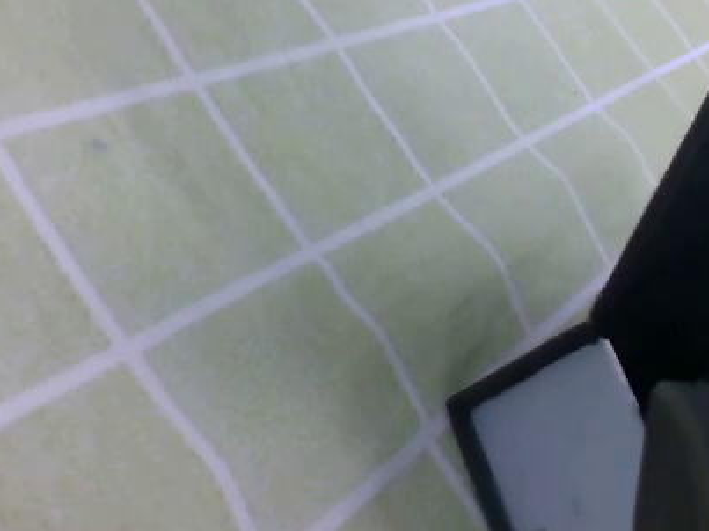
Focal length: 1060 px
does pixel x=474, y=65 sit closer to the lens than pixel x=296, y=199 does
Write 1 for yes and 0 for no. 0
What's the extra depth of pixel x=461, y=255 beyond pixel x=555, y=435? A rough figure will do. 4 centimetres.
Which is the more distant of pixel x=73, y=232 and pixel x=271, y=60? Pixel x=271, y=60.
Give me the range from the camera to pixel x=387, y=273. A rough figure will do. 21 centimetres.
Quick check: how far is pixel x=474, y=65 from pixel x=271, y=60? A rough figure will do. 7 centimetres.
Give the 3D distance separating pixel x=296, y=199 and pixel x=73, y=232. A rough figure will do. 5 centimetres.
